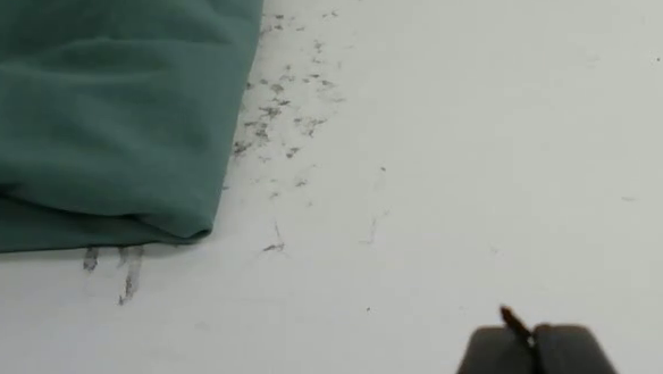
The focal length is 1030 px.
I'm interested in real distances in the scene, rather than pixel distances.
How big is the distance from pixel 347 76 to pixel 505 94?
6.9 centimetres

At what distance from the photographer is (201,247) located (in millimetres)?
365

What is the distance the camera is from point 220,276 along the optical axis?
353 millimetres

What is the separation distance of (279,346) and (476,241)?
75 millimetres

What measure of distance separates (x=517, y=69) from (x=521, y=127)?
0.041m

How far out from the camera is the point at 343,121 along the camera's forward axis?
0.414m

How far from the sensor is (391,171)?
38.4 centimetres

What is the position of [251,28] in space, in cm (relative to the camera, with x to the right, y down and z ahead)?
(-3.4, -6.8, 44.9)

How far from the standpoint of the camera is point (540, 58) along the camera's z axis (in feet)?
1.419

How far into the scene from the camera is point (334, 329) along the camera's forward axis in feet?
1.074

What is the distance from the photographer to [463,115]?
0.407 meters

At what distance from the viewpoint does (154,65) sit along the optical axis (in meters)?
0.417

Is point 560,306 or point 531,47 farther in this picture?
point 531,47

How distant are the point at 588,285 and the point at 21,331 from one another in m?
0.179

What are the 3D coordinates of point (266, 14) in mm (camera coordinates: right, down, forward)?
(-30, -81, 488)

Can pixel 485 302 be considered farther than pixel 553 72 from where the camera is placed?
No

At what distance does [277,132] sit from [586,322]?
154 mm

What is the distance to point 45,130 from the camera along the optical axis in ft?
1.291

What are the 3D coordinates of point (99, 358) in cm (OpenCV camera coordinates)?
(-6.9, 5.2, 33.2)

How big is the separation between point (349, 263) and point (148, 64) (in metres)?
0.126
